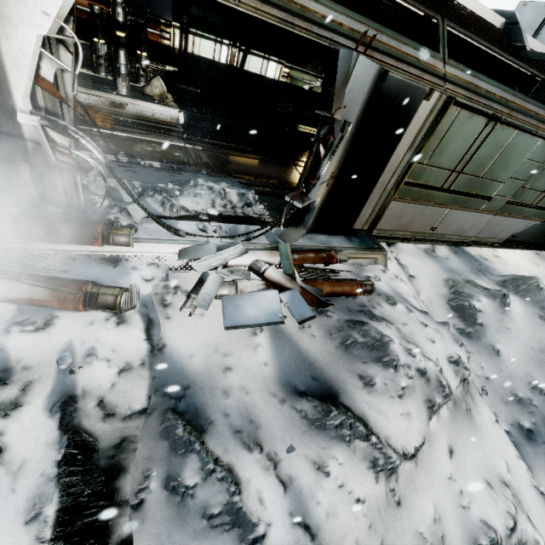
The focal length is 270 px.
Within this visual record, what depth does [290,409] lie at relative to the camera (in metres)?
2.97

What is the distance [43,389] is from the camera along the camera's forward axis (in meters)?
2.28

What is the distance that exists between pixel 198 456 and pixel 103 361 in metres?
1.30

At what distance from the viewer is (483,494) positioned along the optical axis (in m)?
3.20

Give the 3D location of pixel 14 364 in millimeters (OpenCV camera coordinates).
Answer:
(-2251, 797, 2373)

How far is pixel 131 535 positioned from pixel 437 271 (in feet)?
22.0

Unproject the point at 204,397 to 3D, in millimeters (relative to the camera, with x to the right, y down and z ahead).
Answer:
(-714, 1315, 2873)

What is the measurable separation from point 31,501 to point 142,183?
14.8ft

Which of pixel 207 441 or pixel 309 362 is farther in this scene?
pixel 309 362

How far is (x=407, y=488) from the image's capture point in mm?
2863

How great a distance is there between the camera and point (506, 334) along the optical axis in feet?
17.2

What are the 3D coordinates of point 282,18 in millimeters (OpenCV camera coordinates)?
(120, -3106, 3330)

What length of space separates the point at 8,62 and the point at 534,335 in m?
8.59

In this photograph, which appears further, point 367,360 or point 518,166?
point 518,166

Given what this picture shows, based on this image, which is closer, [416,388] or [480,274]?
[416,388]

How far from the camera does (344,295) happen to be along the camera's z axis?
4410 mm

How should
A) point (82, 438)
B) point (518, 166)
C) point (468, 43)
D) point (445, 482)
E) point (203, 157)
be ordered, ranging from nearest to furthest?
point (82, 438), point (445, 482), point (468, 43), point (518, 166), point (203, 157)

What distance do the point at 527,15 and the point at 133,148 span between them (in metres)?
17.8

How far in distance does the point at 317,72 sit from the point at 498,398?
12.5 meters

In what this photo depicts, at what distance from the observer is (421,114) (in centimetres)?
459

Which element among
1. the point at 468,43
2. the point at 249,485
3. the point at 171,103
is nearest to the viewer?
the point at 249,485

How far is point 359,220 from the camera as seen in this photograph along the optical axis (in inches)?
232

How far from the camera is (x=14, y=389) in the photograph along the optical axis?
218cm
